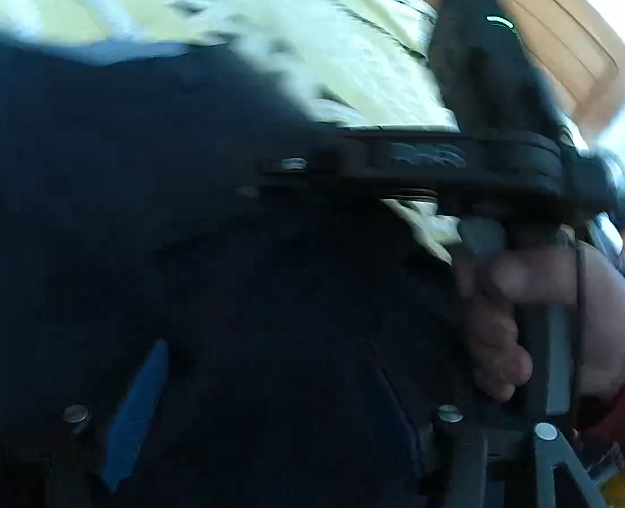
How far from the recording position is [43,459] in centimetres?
4.6

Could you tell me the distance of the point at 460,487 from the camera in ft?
0.17

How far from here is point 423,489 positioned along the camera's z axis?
6.0 cm

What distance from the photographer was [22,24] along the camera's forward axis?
0.597 ft

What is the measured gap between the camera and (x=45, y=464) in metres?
0.04

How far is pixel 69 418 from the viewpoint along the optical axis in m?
0.06

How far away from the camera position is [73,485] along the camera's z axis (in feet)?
0.14
